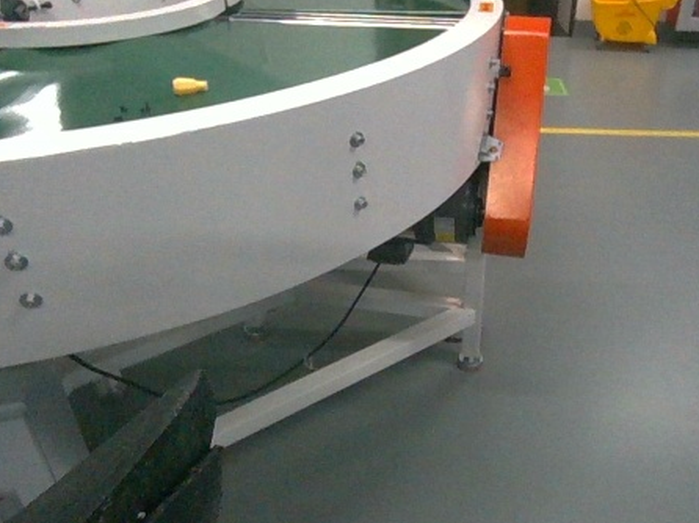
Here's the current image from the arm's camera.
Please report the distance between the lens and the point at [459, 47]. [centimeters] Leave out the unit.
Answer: 89.1
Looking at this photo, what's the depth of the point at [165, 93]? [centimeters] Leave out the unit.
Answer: 89.6
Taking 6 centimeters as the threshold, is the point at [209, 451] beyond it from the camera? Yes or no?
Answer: yes
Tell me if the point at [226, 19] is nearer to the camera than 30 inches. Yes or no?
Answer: no
